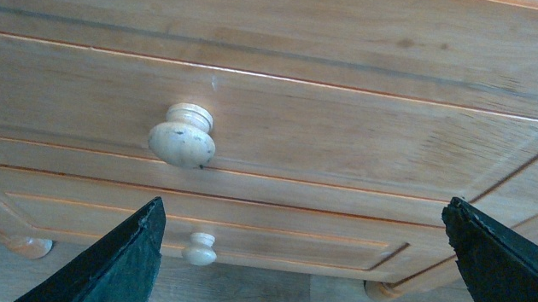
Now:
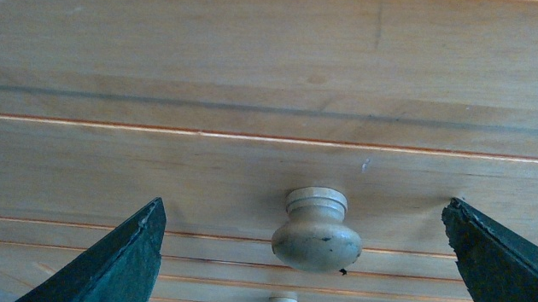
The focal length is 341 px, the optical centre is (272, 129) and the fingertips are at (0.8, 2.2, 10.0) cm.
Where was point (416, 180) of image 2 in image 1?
[255, 100]
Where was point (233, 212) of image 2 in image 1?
[133, 127]
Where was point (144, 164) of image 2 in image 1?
[55, 75]
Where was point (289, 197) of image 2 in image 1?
[168, 110]
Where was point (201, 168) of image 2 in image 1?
[99, 81]
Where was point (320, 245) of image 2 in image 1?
[176, 137]
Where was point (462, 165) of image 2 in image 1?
[280, 86]
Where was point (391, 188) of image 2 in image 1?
[241, 107]
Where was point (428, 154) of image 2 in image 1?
[254, 76]
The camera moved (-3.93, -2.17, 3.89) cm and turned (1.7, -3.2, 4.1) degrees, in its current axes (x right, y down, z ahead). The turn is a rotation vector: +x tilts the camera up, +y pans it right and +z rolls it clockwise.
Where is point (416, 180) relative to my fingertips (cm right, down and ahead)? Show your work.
In image 1: (255, 100)
Lens distortion: small
Without the rotation = (255, 100) rotated by (-1.7, 3.2, -4.1) degrees = (272, 111)
Parallax in x = 272 - 416 = -144 px
Pixels from centre = 272 - 272 = 0 px
Depth = (focal length * move right - pixels from centre * move ahead) / parallax = (341 * (-3.93) - 0 * 3.89) / (-144) = (-1340.13 - 0) / (-144) = -1340.13 / (-144) = 9.3 cm
Right of the camera = (x - centre x) * depth / focal length = (416 - 272) * 9.3 / 341 = 3.9 cm
Down from the camera = (y - centre y) * depth / focal length = (180 - 129) * 9.3 / 341 = 1.4 cm
Offset = (right, down, depth) - fingertips = (3.9, 1.4, 9.3) - (0.8, 2.2, 10.0) = (3.1, -0.8, -0.7) cm
Is that point where the fingertips would close? maybe
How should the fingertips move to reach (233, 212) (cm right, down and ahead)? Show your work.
In image 1: (133, 127)
Lens distortion: small
Without the rotation = (133, 127) rotated by (-1.7, 3.2, -4.1) degrees = (155, 146)
Parallax in x = 155 - 233 = -78 px
Pixels from centre = 155 - 272 = -117 px
Depth = (focal length * move right - pixels from centre * move ahead) / parallax = (341 * (-3.93) - (-117) * 3.89) / (-78) = (-1340.13 - (-455.13)) / (-78) = -885 / (-78) = 11.3 cm
Right of the camera = (x - centre x) * depth / focal length = (233 - 272) * 11.3 / 341 = -1.3 cm
Down from the camera = (y - centre y) * depth / focal length = (212 - 129) * 11.3 / 341 = 2.8 cm
Offset = (right, down, depth) - fingertips = (-1.3, 2.8, 11.3) - (0.8, 2.2, 10.0) = (-2.1, 0.6, 1.3) cm
Is that point where the fingertips would close? maybe
